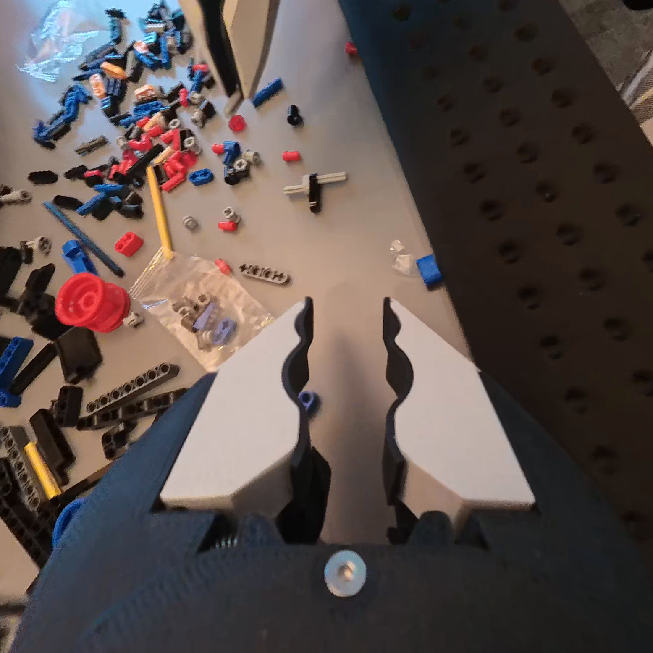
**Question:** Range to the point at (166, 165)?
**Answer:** Somewhere near 9.1 in.

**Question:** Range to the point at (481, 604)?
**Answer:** Somewhere near 1.7 in.

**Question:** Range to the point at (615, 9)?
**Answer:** Somewhere near 37.3 in.

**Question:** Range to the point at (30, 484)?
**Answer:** Somewhere near 7.6 in.

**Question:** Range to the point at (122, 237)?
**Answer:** Somewhere near 9.2 in.

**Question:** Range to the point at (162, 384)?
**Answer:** Somewhere near 7.7 in.

